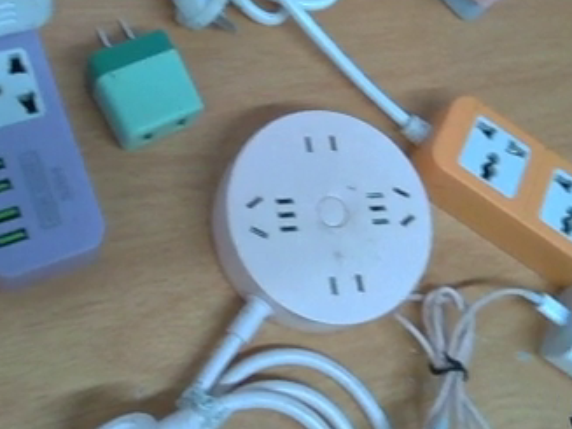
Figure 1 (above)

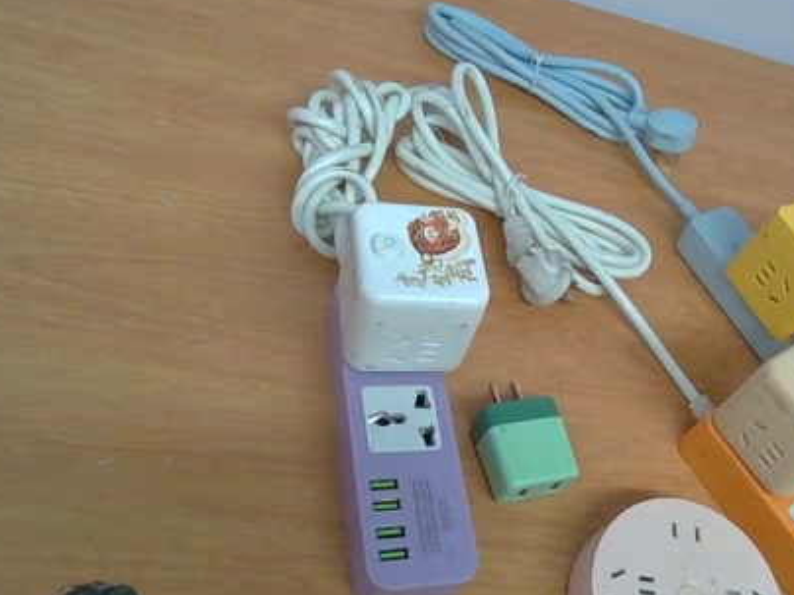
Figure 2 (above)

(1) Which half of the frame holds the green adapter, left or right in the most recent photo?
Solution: right
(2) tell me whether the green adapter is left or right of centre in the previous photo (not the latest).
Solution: left
